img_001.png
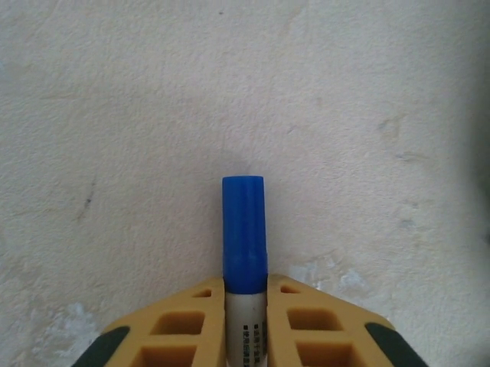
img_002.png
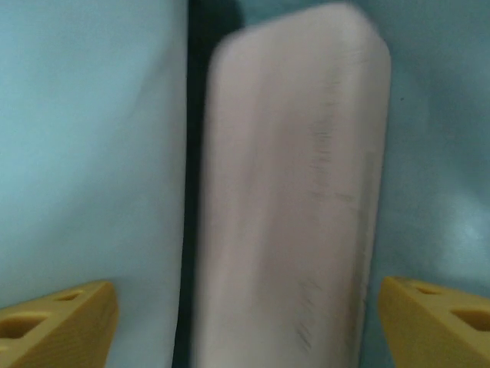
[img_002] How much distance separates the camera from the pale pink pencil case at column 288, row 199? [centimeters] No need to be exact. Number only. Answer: 9
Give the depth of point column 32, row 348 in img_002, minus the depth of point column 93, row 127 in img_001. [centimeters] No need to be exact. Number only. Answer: -4
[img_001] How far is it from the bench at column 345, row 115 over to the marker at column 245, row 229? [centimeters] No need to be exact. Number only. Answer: 5
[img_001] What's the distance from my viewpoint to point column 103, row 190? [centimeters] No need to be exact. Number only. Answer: 9
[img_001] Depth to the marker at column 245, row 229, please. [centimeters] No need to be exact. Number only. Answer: 8
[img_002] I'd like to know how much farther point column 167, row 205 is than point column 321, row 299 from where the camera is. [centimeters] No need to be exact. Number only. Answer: 2
